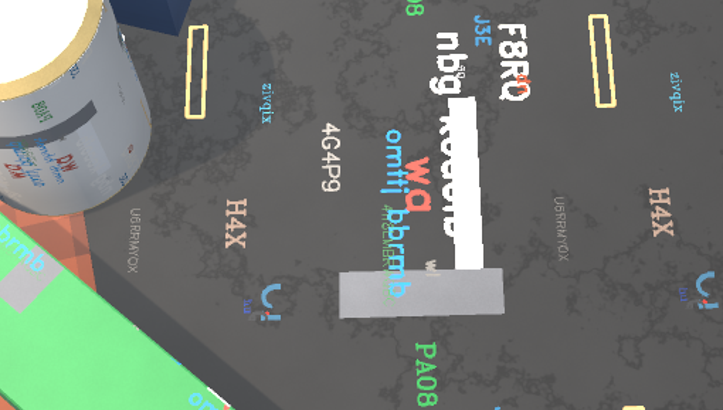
Input: At what distance from the camera does the can at column 23, row 63 appear, in cm? A rough figure will do.
Output: 50 centimeters
Input: Compute the depth of the surface at column 92, row 407 in camera coordinates. Give it in cm. A rough figure will do.
Output: 53 centimeters
Input: Depth estimate for the surface at column 339, row 392, please. Give it in cm. A rough figure will do.
Output: 57 centimeters
Input: In this image, which is closer: the surface at column 311, row 80 or the surface at column 61, row 84?
Output: the surface at column 61, row 84
Input: Estimate how far from the lens the surface at column 315, row 193 is. Give it in cm. A rough figure will do.
Output: 60 centimeters
Input: Now find how far the surface at column 115, row 324 is from the can at column 23, row 63. Give it in cm. A rough figure will do.
Output: 10 centimeters
